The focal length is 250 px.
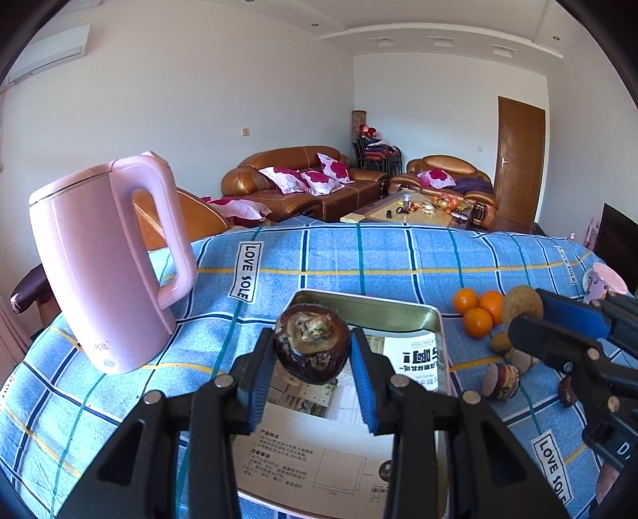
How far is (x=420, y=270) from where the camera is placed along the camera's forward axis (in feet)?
1.06

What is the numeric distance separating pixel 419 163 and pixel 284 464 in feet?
13.11

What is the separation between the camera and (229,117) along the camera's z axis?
6.642 feet

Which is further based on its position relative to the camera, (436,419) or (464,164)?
(464,164)

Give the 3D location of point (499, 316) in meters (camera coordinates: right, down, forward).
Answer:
(0.226, 0.052, 0.227)

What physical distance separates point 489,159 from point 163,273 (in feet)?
14.37

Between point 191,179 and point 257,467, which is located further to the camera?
point 191,179

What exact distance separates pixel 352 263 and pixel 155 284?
0.25 meters

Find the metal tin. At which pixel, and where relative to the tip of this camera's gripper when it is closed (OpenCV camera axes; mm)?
(371, 310), offset (61, 3, 113)

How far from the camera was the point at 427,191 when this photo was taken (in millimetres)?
2704

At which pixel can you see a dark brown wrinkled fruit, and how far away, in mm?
[312,343], 105 mm

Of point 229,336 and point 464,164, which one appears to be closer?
point 229,336

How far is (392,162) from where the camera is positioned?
345.5 cm

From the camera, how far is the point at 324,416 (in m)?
0.17

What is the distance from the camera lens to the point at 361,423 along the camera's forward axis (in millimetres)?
166

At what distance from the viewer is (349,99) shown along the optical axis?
137.49 inches

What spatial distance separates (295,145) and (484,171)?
3.02 m

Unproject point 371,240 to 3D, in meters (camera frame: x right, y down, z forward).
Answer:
(0.087, -0.047, 0.345)

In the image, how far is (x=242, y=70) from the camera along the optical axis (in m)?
1.89

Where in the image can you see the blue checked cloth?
(319, 256)

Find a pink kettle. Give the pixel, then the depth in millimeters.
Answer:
(108, 260), 172 millimeters
